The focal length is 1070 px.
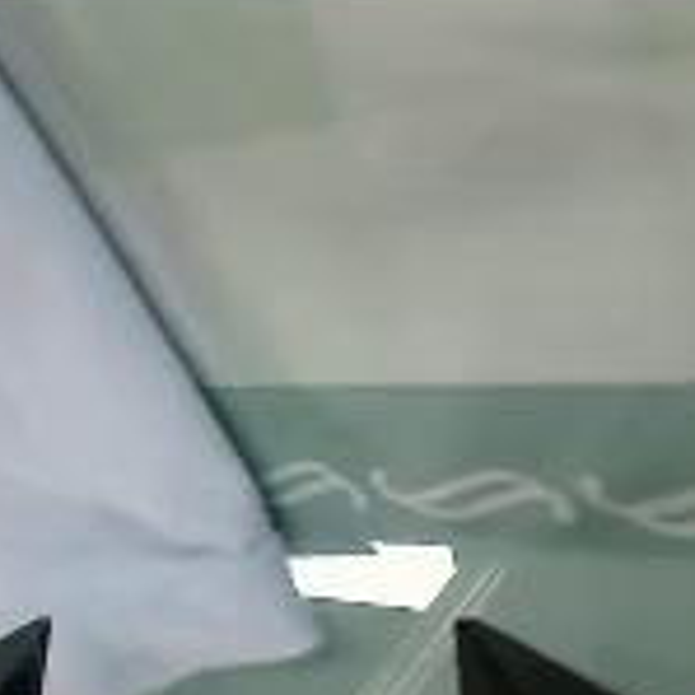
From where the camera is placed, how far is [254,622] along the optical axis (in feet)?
0.750

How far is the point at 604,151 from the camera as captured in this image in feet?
0.483

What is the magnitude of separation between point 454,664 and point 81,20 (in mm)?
135

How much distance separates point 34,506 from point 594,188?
0.527ft

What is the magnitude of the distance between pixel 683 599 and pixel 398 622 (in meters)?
0.057

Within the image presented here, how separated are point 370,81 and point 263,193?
2.8 cm

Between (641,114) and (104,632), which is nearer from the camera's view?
(641,114)

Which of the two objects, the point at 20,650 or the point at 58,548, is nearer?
the point at 20,650

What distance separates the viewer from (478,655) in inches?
7.11

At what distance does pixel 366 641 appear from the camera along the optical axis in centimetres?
21.5

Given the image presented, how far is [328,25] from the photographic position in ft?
0.517

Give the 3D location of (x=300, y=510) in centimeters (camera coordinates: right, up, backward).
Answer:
(-0.9, -3.2, -20.7)

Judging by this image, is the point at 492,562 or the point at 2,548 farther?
the point at 2,548

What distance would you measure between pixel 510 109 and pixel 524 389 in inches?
1.70

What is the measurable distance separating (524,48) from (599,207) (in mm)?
23

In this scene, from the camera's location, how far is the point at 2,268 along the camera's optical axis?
0.711ft

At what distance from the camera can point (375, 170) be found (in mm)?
165

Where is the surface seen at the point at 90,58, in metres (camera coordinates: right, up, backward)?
(-0.043, 0.049, -0.182)

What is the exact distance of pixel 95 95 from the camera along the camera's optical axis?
18.5 centimetres

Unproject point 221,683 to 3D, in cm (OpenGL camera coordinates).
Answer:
(-3.0, -8.0, -24.8)

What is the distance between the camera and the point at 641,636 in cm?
18.0
